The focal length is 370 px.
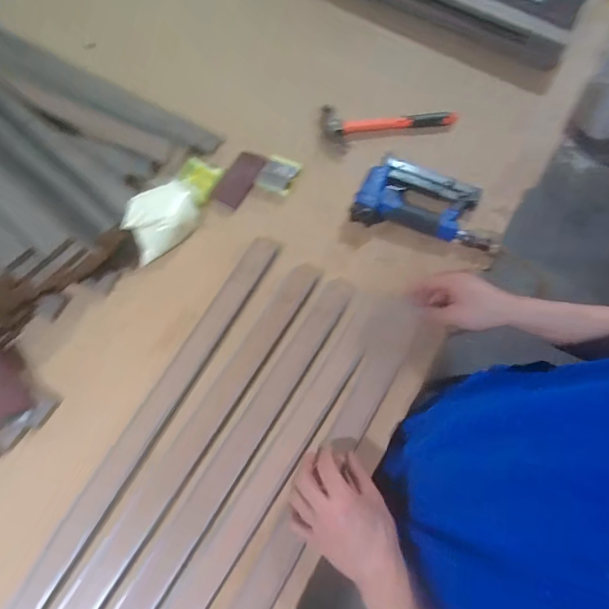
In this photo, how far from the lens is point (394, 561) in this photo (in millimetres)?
380

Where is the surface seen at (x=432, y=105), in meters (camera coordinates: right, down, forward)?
(0.358, -0.559, 1.023)

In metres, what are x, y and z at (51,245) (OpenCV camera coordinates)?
(-0.344, -0.081, 0.499)

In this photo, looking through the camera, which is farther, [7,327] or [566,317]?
[7,327]

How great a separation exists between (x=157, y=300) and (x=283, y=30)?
3.352ft

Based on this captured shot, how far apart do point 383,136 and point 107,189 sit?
0.515m

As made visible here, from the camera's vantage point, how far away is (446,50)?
0.823 m

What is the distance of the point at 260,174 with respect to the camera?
26.03 inches

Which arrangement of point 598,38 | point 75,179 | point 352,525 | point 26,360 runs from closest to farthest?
1. point 352,525
2. point 26,360
3. point 75,179
4. point 598,38

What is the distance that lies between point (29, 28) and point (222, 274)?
1137 millimetres

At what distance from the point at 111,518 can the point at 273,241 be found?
0.475 m

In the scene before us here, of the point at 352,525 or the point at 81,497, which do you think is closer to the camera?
the point at 352,525

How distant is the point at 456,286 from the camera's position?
20.05 inches

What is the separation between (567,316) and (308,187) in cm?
43.3

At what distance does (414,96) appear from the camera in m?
1.029

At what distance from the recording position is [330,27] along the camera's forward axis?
0.965 metres

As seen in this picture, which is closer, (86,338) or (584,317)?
(584,317)

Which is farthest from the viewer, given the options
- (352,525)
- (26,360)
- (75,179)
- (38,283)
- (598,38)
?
(598,38)

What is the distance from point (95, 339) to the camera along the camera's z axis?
57.6 cm

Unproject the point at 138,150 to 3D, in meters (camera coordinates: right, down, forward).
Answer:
(-0.295, -0.275, 0.648)

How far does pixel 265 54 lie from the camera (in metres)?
1.291

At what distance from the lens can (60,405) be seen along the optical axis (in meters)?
0.548

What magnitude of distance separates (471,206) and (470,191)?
2.7 cm
